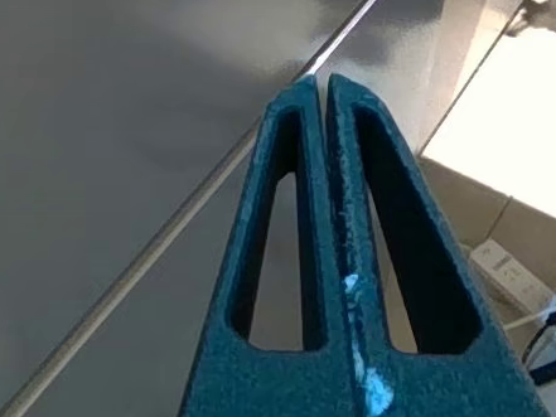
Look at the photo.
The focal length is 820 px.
- the spot at column 151, row 270 depth value: 0.498 meters
- the spot at column 61, row 54 depth estimate: 0.329 meters
- camera depth of the spot at column 63, row 42: 0.327 meters
- the spot at column 515, row 286 z distance from camera: 1.352 meters
- camera range to the spot at column 38, row 154: 0.349 meters
- the spot at column 25, row 170 depth estimate: 0.348 meters
- the spot at column 145, row 410 distance from viewpoint: 0.594 meters
